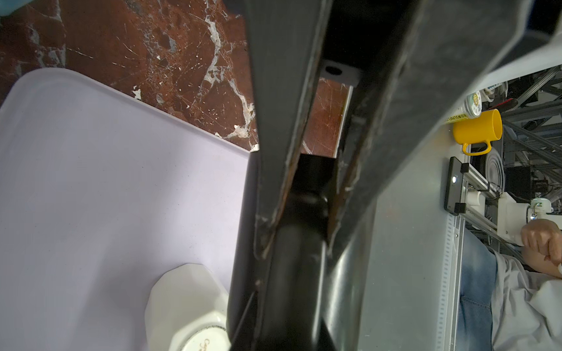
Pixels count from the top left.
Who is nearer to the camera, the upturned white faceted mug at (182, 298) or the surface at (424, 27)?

Going with the surface at (424, 27).

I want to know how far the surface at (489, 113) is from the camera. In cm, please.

Somewhere near 59.2 cm.

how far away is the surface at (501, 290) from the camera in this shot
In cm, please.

About 78.0 cm.

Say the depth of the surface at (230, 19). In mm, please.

327 mm from the camera.

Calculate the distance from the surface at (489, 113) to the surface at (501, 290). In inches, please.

Best guess: 24.6 in.

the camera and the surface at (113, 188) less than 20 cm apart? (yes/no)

No.

